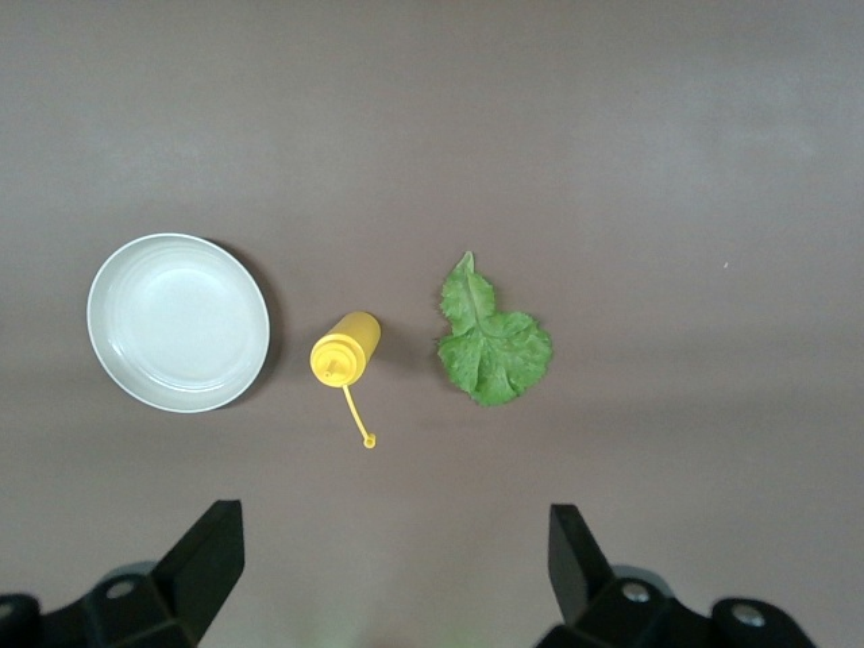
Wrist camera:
Question: In the wrist camera image, what side-to-side and up-down translation aligns the tool tip with the yellow squeeze bottle?
(A) left: 2.6 inches, up: 0.1 inches
(B) right: 2.6 inches, up: 0.1 inches
Answer: A

Question: Is the green lettuce leaf positioned to the left or right of the gripper in this frame?
(A) left
(B) right
Answer: B

Question: How far in the gripper's pointing direction does the green lettuce leaf lie beyond the fingertips?
(A) 16.2 inches
(B) 99.7 inches
(C) 29.7 inches
(D) 54.4 inches
Answer: A

Question: How far does the hand have to reach forward to get level with the yellow squeeze bottle?
(A) 18.1 inches
(B) 50.1 inches
(C) 10.8 inches
(D) 30.1 inches
Answer: C

